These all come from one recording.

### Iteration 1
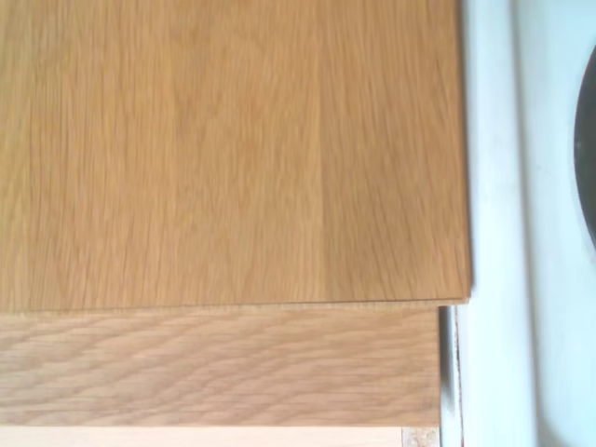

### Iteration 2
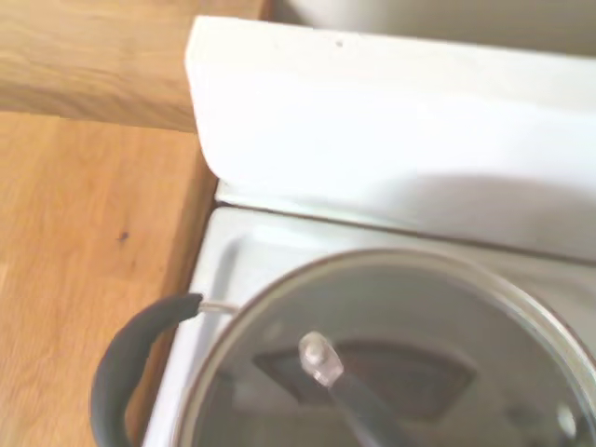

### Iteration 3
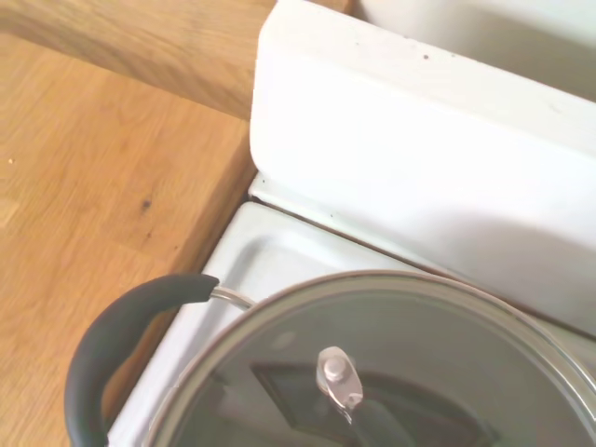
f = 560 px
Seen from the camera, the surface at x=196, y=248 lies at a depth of 0.324 metres.
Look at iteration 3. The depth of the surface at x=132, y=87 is 0.359 metres.
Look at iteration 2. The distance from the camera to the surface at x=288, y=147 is 0.320 metres.
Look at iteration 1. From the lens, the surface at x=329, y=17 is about 0.221 metres away.
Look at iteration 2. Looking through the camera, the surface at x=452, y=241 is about 0.351 metres away.
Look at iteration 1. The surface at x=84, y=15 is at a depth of 0.221 metres.
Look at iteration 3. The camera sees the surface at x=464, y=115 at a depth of 0.254 metres.
